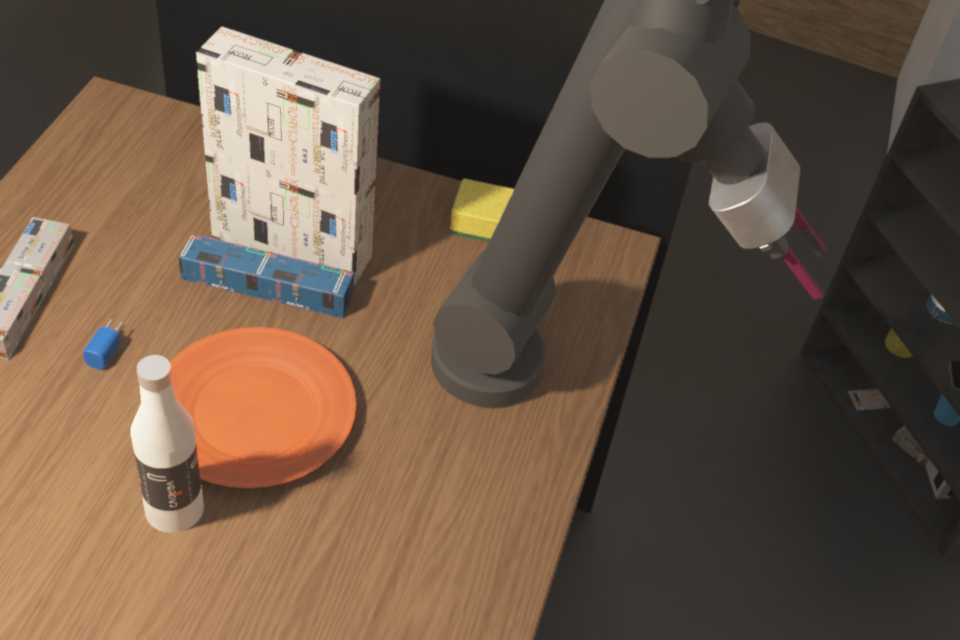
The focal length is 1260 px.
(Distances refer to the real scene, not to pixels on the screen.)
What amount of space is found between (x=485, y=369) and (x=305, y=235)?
0.958 feet

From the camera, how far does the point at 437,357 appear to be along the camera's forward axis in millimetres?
1452

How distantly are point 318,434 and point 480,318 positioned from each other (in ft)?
0.732

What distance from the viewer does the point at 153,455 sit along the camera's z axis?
1.202 m

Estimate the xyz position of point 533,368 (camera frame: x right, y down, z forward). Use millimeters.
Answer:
(62, 56, 1453)

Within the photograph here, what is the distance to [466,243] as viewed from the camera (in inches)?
64.21

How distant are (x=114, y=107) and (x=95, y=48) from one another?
68.65 inches

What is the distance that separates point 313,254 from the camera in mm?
1543

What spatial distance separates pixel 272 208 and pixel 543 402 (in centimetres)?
40.1

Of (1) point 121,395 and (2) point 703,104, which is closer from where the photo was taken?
(2) point 703,104

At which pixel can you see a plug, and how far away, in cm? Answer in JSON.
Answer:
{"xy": [102, 346], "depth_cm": 142.0}

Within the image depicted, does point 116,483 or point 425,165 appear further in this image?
point 425,165

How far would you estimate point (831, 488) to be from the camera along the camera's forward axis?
260.9cm

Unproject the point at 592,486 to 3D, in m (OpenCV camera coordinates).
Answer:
(0.219, 0.324, 2.446)

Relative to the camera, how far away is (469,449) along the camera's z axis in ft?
4.626

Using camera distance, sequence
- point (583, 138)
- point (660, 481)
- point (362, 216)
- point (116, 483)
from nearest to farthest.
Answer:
point (583, 138)
point (116, 483)
point (362, 216)
point (660, 481)

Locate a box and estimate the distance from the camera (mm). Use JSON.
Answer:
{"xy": [267, 275], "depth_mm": 1505}

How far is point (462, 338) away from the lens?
139.5 cm

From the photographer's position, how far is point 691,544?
248.3cm
